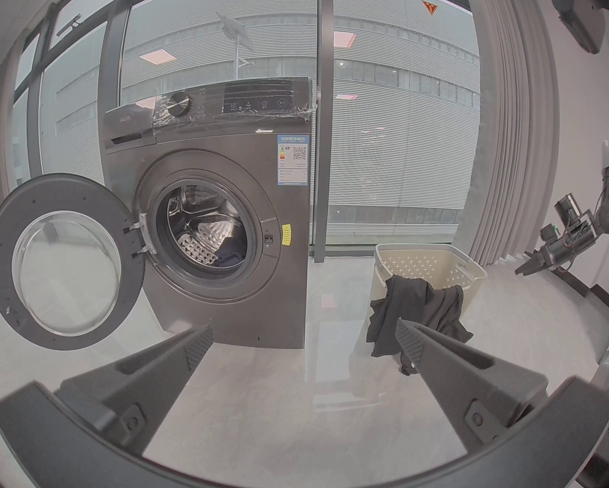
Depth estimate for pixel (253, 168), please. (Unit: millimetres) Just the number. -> 407
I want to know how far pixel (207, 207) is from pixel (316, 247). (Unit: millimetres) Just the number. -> 697
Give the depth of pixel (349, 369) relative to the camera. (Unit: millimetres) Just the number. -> 629
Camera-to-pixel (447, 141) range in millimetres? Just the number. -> 1030
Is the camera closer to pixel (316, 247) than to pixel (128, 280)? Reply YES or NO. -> NO
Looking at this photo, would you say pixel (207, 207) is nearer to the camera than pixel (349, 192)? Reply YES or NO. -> YES
